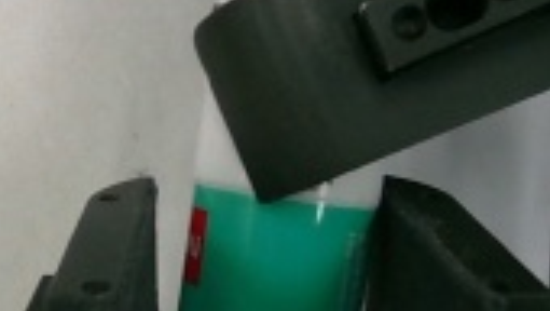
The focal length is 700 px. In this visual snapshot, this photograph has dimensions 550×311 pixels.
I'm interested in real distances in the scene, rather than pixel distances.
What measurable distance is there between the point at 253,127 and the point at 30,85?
9.2 cm

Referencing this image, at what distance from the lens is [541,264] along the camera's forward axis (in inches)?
7.05

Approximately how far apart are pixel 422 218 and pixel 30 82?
0.323 feet

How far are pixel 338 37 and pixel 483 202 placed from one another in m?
0.114

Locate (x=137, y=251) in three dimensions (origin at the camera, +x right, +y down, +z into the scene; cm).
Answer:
(-1.6, 1.1, 8.2)

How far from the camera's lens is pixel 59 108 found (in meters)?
0.152

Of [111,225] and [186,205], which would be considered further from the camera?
[186,205]

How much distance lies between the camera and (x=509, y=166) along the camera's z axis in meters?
0.180

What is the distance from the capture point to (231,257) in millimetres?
87

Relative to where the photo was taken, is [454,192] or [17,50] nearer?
[17,50]

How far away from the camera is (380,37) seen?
0.230ft

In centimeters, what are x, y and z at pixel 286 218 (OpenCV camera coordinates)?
(0.1, 0.8, 8.5)

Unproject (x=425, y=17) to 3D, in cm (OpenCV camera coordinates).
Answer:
(1.5, -1.4, 7.2)

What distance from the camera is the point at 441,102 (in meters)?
0.083

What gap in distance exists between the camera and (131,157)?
15.5cm

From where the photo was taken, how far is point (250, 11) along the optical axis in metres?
0.072

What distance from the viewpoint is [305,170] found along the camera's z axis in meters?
0.085

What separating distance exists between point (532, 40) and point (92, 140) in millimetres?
99

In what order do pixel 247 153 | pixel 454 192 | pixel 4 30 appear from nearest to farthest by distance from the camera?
1. pixel 247 153
2. pixel 4 30
3. pixel 454 192

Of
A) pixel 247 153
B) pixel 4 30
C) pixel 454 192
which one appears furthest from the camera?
pixel 454 192

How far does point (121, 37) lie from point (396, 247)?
92 mm

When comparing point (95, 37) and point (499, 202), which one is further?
point (499, 202)

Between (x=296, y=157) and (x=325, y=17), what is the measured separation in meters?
0.018
